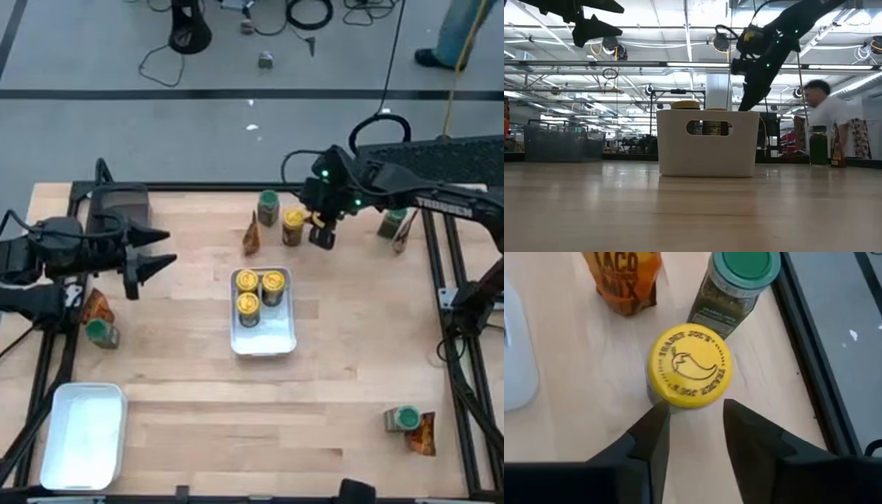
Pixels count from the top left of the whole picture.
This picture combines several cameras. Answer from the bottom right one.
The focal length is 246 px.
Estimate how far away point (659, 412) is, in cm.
9.2
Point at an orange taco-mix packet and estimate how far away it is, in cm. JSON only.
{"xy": [618, 271], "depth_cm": 18.4}
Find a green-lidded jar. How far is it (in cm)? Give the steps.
Position in the image: (738, 277)
Endpoints: (706, 268), (759, 293)
Apparent size = sqrt((759 - 706)^2 + (293 - 268)^2) = 59 px
Actual size: about 3.7 cm
Distance = focal length * actual size / apparent size = 246 * 3.7 / 59 = 15.4 cm
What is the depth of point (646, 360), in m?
0.243
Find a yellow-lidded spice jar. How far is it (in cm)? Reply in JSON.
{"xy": [689, 376], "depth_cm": 13.1}
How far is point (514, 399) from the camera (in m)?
0.188
